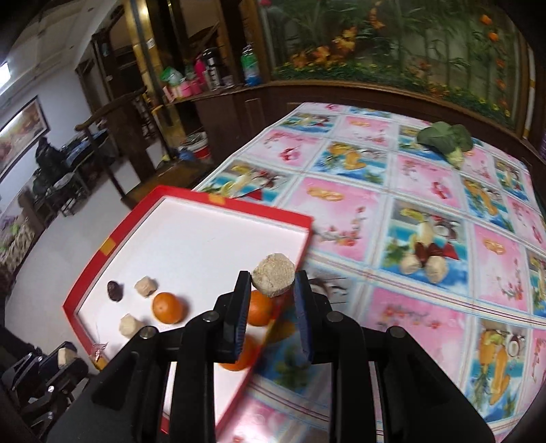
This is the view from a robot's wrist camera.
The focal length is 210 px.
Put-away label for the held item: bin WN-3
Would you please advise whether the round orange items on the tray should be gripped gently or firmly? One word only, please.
Gently

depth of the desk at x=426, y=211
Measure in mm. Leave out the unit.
236

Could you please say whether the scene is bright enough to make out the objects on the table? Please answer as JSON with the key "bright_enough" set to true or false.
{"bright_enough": true}

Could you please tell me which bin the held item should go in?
Bin WN-3, please.

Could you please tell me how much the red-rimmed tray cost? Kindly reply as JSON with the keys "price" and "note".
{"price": null, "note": "Sorry, the price of the tray can't be told from the photo."}

